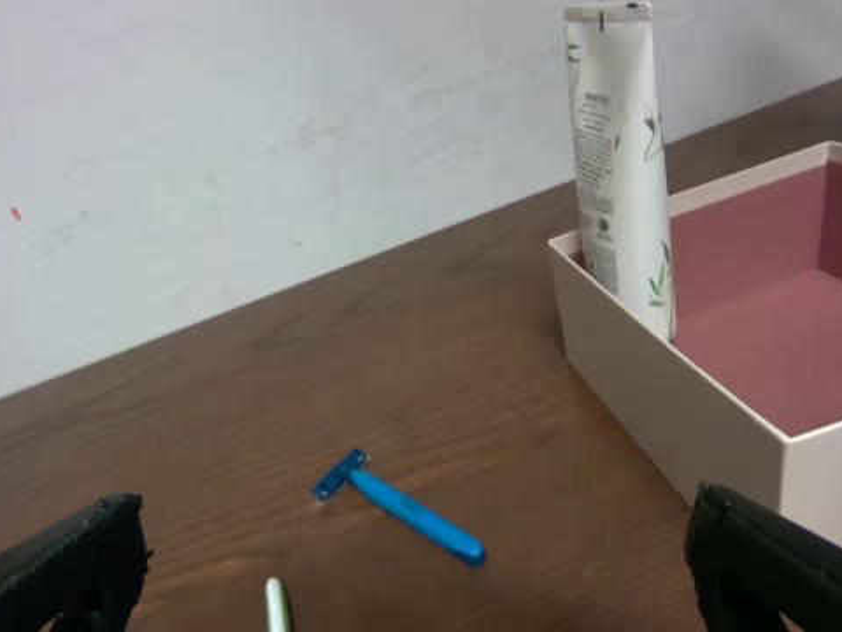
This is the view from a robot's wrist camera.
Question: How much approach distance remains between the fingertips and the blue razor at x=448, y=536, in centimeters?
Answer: About 13.5 centimeters.

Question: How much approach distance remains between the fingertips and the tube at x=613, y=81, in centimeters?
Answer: About 22.6 centimeters.

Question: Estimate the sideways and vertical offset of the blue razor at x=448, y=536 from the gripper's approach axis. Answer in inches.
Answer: 0.9 inches right / 5.9 inches down.

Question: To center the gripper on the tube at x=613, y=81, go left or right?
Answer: Right.

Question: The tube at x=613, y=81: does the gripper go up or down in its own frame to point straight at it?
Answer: Up.

